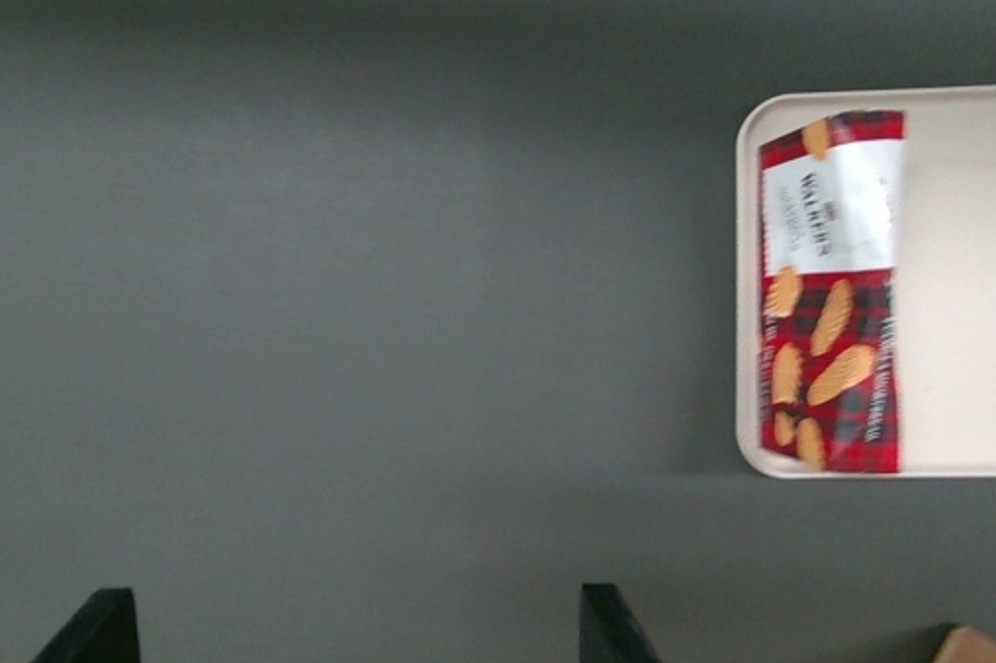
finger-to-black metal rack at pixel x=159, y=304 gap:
no black metal rack in this image
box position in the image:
x=830, y=290
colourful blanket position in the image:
not found
